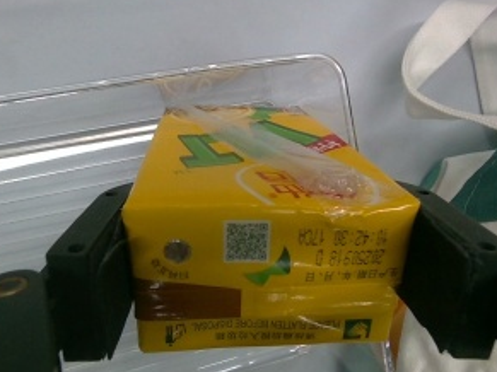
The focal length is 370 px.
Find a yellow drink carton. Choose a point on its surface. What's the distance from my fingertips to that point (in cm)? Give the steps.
Where the fingertips would meet: at (258, 207), depth ≈ 11.4 cm
Yellow drink carton: at (262, 253), depth ≈ 7.7 cm
Forward = object depth - fingertip depth = 7.7 - 11.4 = -3.7 cm
Right of the fingertips ≈ -0.2 cm
Down from the fingertips ≈ 0.7 cm
Total distance = √(forward² + right² + down²) = √((-3.7)² + (-0.2)² + 0.7²) = 3.8 cm
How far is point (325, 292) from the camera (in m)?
0.082
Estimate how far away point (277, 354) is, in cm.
21.7
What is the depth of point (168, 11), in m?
0.198
